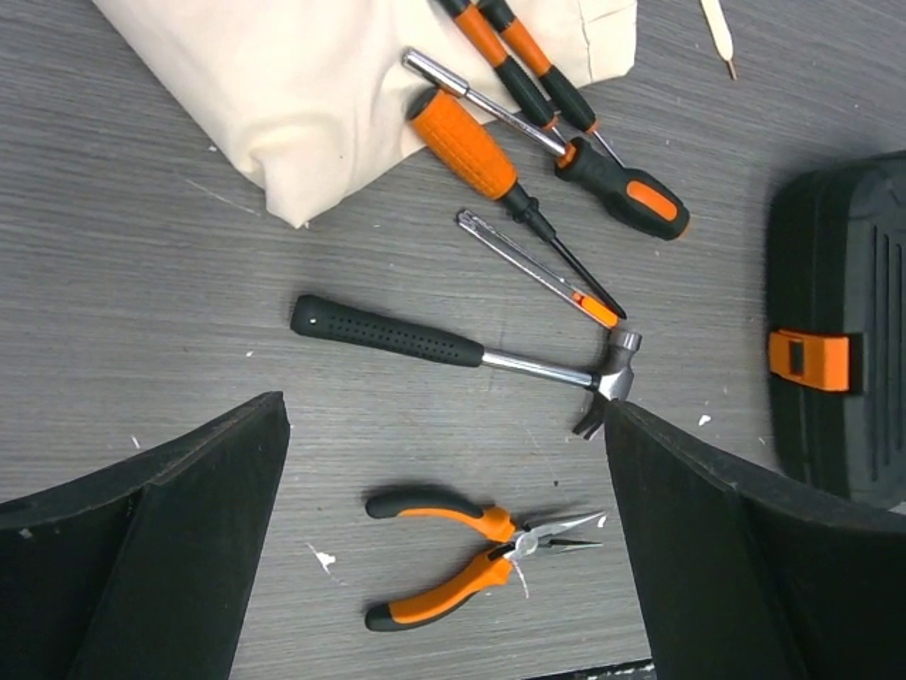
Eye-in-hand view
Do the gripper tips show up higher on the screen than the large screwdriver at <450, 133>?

No.

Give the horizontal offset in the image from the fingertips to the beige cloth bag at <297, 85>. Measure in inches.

From here, 2.6 inches left.

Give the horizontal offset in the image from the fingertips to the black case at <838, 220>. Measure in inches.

From here, 9.6 inches right.

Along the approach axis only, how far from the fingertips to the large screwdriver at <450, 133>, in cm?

Approximately 17.7 centimetres.

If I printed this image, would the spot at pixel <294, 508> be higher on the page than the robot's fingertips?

No.

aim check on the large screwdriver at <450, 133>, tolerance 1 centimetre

No.

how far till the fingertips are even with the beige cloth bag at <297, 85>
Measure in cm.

Close to 16.1 centimetres.

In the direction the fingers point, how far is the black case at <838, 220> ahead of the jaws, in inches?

About 7.8 inches.

